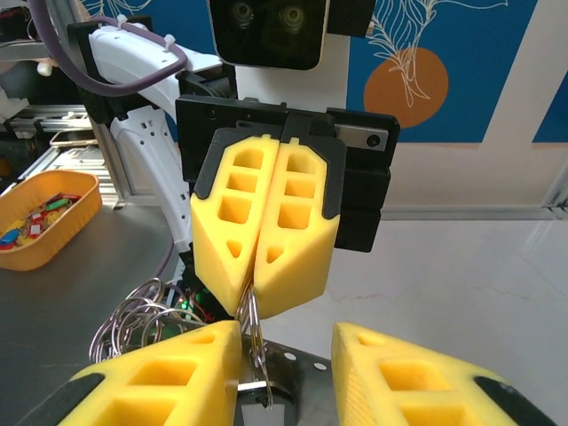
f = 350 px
The spot at pixel (83, 146) or the spot at pixel (407, 175): which one is nearer the camera? the spot at pixel (407, 175)
Depth reading at the spot at pixel (76, 256)? In cm, please. about 65.0 cm
Estimate depth: the spot at pixel (404, 47). In cm, please. about 61.4 cm
What distance is the spot at pixel (293, 140) from the camera at? In cm, please. about 13.4 cm
